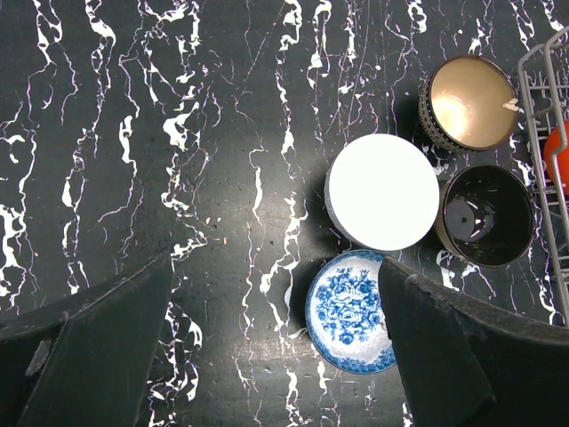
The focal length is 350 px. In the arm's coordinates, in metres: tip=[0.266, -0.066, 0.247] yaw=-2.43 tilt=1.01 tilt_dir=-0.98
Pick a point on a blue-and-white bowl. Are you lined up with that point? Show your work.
Blue-and-white bowl: at (344, 315)
Where the gripper would land if it went straight down: (236, 261)
Gap right in the image ≈ 0.116 m
Gap up in the image ≈ -0.058 m
Image right, in the arm's axes = (cos(yaw), sin(yaw)) = (cos(-2.43), sin(-2.43)) = (-0.757, -0.653)
Image up, in the arm's axes = (-sin(yaw), cos(yaw)) = (0.653, -0.757)
Move = gap right · image right + gap up · image up = 0.116 · (-0.757, -0.653) + (-0.058) · (0.653, -0.757) = (-0.126, -0.032) m
New position = tip + move = (0.266, -0.066) + (-0.126, -0.032) = (0.140, -0.098) m
Distance to move = √((-0.126)² + (-0.032)²) = 0.130 m
Lined up (within 0.02 m)? 0.130 ≥ 0.02, so no
